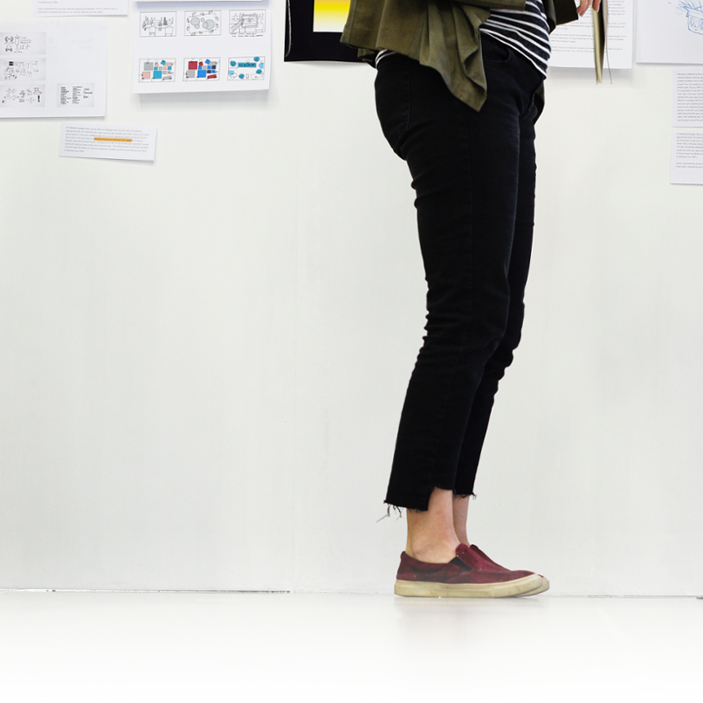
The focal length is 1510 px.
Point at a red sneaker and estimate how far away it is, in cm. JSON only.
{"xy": [464, 577], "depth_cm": 226.6}
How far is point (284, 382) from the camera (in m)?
3.05
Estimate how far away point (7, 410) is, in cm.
306.1
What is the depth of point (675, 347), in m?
3.05
